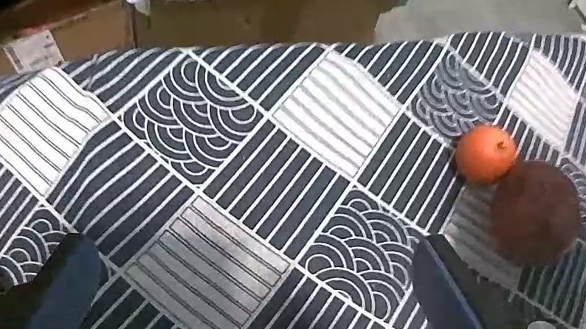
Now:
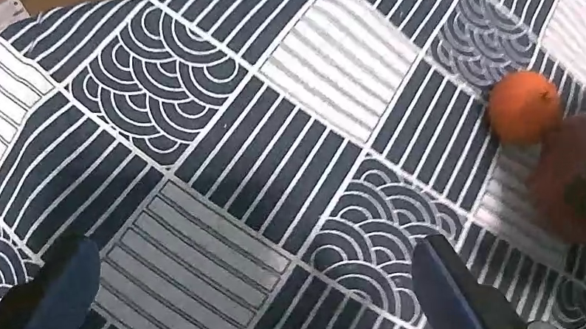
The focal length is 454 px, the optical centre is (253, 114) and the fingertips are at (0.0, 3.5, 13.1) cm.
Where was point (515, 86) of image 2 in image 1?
[479, 138]
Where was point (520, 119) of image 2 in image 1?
[481, 164]
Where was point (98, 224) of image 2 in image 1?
[142, 226]
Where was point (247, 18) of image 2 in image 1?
[265, 73]
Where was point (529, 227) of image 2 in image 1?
[486, 252]
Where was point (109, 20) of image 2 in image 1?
[155, 67]
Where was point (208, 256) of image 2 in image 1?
[226, 256]
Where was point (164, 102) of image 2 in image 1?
[196, 136]
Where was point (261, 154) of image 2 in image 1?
[270, 181]
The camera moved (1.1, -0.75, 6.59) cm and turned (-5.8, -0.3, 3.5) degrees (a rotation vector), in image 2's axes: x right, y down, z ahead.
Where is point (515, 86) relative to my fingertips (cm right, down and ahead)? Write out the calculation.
Same point in image 1: (479, 138)
Lens distortion: too large to triangulate
Estimated depth: about 23.0 cm
Right of the camera: about 15.1 cm
Down from the camera: about -1.6 cm
From the fingertips = (right, down, depth) - fingertips = (15.1, -1.6, 23.0) - (0.0, 3.5, 13.1) = (15.1, -5.1, 9.9) cm
Between the fingers? no
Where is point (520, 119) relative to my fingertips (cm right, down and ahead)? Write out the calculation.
Same point in image 1: (481, 164)
Lens distortion: too large to triangulate
Estimated depth: about 22.6 cm
Right of the camera: about 15.2 cm
Down from the camera: about 0.3 cm
From the fingertips = (right, down, depth) - fingertips = (15.2, 0.3, 22.6) - (0.0, 3.5, 13.1) = (15.2, -3.2, 9.5) cm
Between the fingers? no
